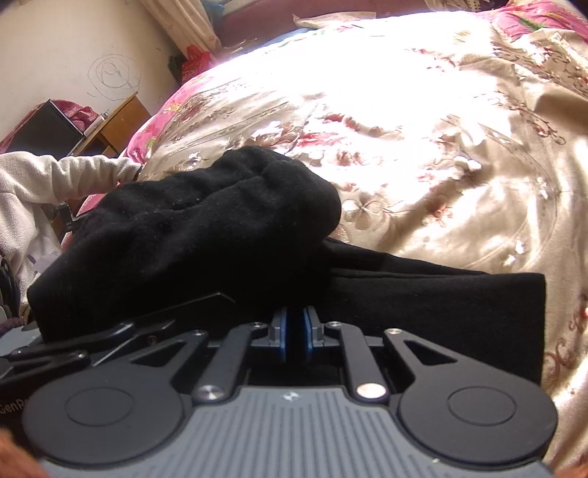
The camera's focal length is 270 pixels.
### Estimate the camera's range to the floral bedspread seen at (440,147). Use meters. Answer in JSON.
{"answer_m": 0.287}

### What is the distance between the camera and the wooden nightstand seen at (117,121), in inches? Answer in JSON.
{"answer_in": 48.6}

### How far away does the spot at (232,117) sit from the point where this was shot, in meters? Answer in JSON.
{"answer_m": 0.582}

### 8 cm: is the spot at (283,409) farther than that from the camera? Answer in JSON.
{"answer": false}

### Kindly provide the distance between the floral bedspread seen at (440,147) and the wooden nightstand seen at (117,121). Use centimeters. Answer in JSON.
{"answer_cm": 163.0}

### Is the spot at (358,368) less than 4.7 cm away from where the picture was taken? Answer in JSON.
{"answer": false}

